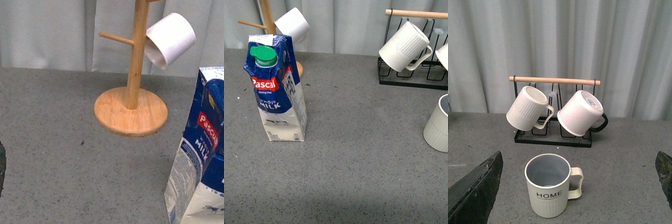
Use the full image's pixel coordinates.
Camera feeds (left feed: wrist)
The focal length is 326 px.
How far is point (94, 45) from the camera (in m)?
0.67
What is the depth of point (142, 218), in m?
0.41
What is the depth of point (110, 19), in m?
0.62
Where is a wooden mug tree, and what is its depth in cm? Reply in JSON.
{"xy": [133, 97], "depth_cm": 56.2}
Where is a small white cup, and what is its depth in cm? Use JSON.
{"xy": [170, 40], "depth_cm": 49.7}
